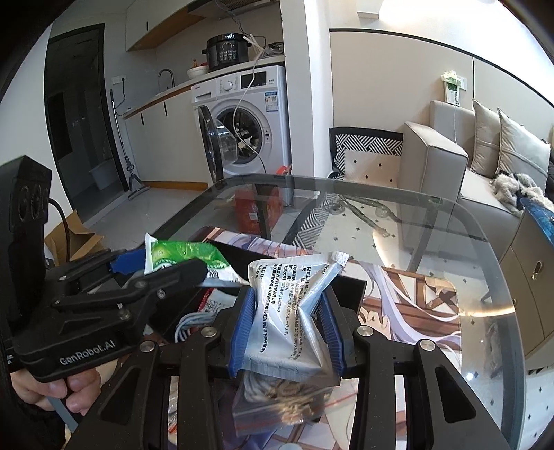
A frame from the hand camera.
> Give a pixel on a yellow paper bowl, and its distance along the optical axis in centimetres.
I can't tell, because I don't see any yellow paper bowl.
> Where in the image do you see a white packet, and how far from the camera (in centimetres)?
[294, 312], 11.0cm
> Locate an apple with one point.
I can't see the apple here.
